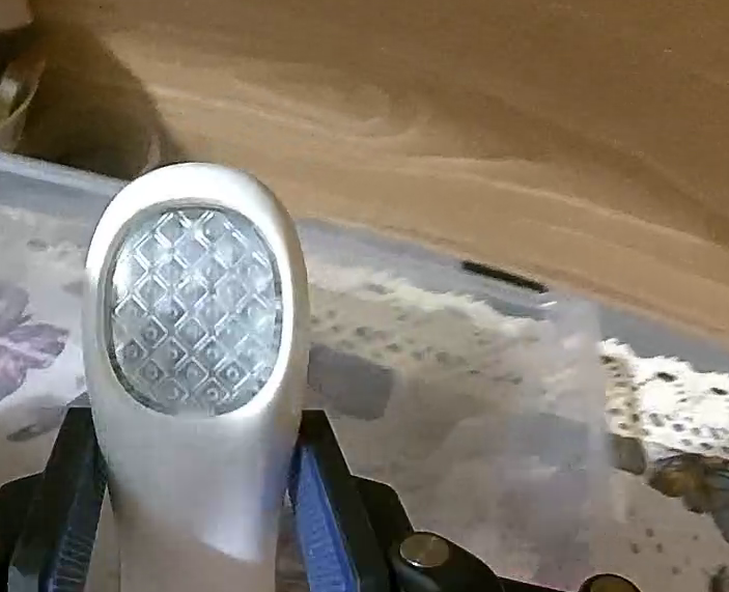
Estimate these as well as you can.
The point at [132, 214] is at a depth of 0.095 meters.
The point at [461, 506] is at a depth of 0.205 meters.
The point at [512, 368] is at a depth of 0.242 meters.
